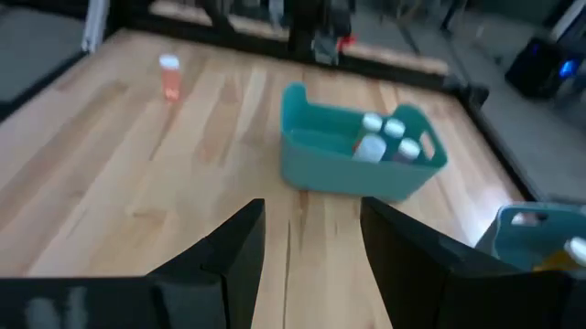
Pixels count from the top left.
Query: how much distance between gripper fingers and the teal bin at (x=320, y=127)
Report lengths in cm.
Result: 34.9
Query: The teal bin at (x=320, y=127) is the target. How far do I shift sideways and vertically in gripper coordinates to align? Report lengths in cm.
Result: right by 3.3, then down by 5.3
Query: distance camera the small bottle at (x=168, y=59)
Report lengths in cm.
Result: 42.9
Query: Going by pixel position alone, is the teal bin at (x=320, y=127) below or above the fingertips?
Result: above
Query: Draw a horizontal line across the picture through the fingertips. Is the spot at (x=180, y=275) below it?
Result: yes
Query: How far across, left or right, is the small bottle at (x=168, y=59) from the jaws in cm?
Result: left by 19.0
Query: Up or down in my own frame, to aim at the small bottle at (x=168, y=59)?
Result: up
